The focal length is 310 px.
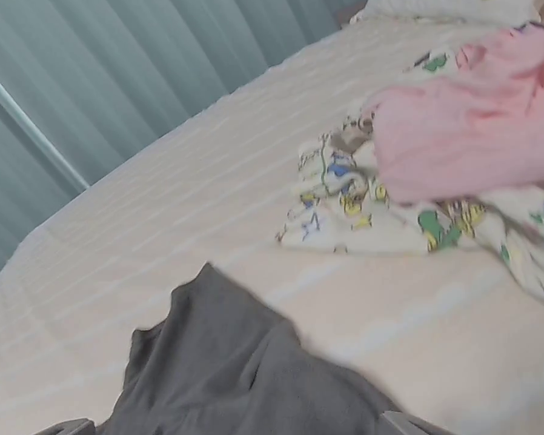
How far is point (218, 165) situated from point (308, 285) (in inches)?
14.40

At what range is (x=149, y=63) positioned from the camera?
124.8 cm

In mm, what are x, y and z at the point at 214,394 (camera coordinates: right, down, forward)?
(-39, 128, 202)

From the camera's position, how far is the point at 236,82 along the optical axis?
53.96 inches

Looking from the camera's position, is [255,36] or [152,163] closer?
[152,163]

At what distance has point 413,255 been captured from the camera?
0.768 ft

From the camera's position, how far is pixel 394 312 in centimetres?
20.6

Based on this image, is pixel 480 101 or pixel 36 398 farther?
pixel 36 398

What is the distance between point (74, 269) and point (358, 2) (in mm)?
1512

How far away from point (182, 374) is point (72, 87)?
1.467m

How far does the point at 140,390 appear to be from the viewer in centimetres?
22.6

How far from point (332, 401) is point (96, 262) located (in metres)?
0.499

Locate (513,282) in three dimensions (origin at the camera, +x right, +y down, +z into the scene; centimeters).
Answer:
(16.2, 3.7, 18.1)

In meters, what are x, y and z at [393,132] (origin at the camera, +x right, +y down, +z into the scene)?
(0.096, -0.068, 0.243)

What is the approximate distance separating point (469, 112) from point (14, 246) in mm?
2165

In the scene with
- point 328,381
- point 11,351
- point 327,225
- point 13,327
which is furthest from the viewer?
point 13,327

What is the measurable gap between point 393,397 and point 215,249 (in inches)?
9.96

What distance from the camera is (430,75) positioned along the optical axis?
14.16 inches

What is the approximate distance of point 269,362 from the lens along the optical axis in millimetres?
193

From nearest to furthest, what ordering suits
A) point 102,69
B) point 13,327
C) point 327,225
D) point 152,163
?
point 327,225 < point 13,327 < point 152,163 < point 102,69

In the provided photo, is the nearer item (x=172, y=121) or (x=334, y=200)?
(x=334, y=200)

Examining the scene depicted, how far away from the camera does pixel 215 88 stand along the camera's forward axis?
1365 millimetres

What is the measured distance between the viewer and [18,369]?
360 mm
